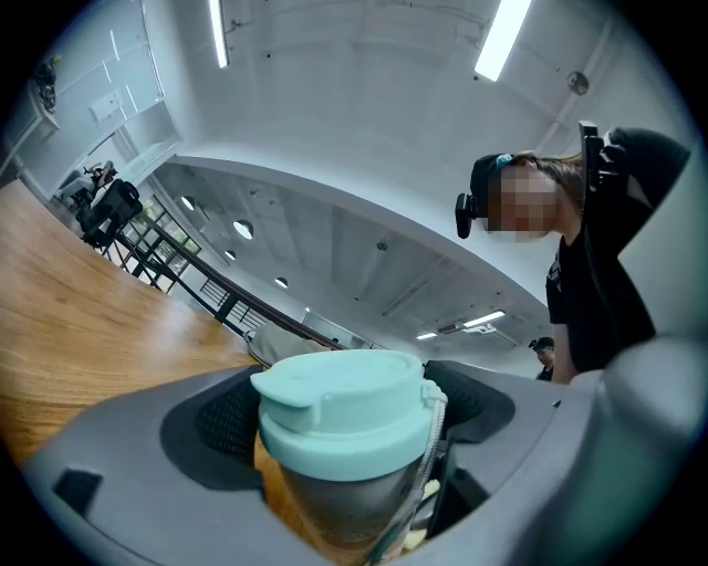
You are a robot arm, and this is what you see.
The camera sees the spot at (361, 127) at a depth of 82.8 in.
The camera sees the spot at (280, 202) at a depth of 156.8 in.
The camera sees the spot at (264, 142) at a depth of 73.5 in.
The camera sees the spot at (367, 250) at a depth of 161.9 in.
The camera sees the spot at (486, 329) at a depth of 130.2 in.
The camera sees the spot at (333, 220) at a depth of 150.7 in.
